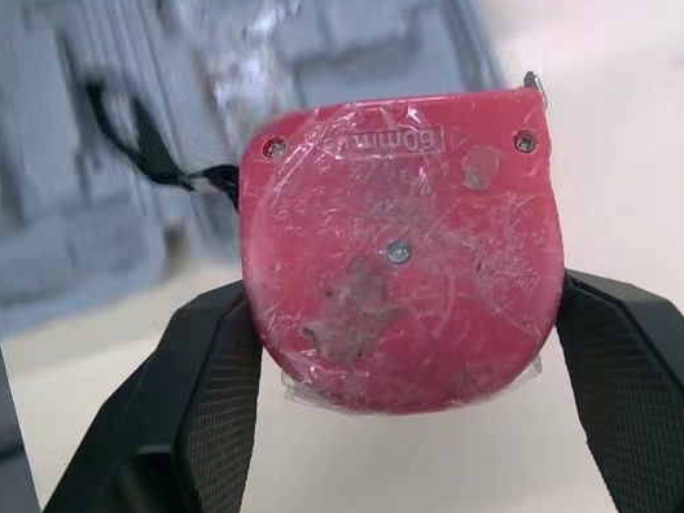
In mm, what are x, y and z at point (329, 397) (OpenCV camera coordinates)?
(-2, 24, 89)

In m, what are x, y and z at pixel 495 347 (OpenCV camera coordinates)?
(0.027, 0.016, 0.088)

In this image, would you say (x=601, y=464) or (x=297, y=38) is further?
(x=297, y=38)

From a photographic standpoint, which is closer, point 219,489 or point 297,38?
point 219,489

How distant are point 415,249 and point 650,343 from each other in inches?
1.53

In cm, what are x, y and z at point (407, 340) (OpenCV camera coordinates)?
(1.1, 1.4, 8.8)

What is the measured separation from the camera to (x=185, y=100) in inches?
7.44

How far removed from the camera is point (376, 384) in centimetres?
8.9

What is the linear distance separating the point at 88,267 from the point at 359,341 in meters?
0.135

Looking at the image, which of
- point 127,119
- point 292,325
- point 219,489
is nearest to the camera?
point 219,489

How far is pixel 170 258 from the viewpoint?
0.183m

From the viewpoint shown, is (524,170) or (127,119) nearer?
(524,170)

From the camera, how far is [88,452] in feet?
0.199

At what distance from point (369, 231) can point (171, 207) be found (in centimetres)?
11.5

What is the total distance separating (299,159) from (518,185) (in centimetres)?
4.0

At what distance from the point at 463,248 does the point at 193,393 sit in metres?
0.050

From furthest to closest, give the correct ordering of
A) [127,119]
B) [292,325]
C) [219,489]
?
[127,119]
[292,325]
[219,489]

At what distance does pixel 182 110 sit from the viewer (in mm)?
188

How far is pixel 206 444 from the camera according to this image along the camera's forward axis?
6.6cm

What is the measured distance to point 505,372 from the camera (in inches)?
3.46

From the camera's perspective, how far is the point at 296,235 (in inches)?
3.61

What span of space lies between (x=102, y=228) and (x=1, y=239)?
0.121ft

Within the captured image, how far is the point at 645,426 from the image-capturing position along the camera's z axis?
0.220 feet
